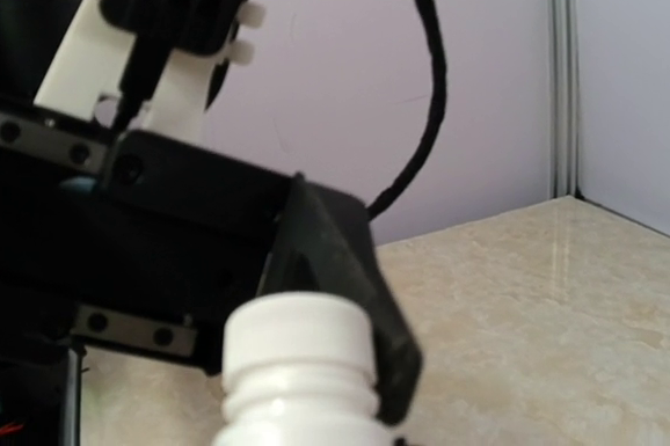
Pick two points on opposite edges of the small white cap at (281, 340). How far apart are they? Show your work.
True size ≈ 2.4 cm
Edges: (225, 344), (371, 335)
Size in pixels = √((371 - 225)² + (344 - 335)²) = 146 px
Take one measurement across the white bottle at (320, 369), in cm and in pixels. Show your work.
True size ≈ 2.4 cm
Edges: (224, 369), (374, 369)
Size in pixels = 374 - 224 = 150 px
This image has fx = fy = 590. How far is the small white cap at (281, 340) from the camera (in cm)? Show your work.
Depth = focal length × true size / size in pixels = 590 × 2.4 / 146 = 9.7 cm
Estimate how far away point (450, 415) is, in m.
0.44
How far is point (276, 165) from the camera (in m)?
0.75
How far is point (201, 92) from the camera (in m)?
0.18
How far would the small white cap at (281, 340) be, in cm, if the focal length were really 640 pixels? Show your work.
Depth = focal length × true size / size in pixels = 640 × 2.4 / 146 = 10.5 cm
